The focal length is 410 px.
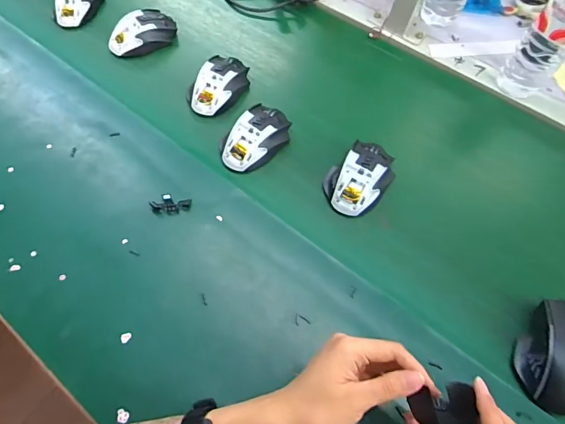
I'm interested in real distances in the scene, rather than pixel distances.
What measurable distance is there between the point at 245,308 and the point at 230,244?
79 mm

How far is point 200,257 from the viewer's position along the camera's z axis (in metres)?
0.490

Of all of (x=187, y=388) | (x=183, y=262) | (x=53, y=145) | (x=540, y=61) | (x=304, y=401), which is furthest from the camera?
(x=540, y=61)

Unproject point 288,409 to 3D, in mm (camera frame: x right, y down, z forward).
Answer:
(3, 156, 341)

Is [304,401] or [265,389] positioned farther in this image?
[265,389]

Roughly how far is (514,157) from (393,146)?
18.3 centimetres

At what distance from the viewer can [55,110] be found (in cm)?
57.4

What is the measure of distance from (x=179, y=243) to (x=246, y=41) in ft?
1.267

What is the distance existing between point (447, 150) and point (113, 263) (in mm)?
529

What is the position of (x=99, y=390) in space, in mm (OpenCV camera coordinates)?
(-190, 183, 419)

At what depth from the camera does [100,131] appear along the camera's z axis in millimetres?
565

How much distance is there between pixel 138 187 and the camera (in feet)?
1.738

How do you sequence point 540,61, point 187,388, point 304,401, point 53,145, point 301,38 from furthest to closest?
point 301,38 → point 540,61 → point 53,145 → point 187,388 → point 304,401

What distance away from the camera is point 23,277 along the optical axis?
0.456 meters

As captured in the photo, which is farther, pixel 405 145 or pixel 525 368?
pixel 405 145

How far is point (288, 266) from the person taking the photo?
49.7 cm

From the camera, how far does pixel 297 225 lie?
1.790 ft

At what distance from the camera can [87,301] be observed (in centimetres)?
45.2

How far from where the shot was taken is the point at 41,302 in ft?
1.451

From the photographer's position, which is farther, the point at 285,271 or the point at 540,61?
the point at 540,61

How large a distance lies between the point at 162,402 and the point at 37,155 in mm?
361

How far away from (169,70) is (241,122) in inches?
7.54

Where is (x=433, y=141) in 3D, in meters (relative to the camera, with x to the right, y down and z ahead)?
(0.237, -0.113, 0.673)
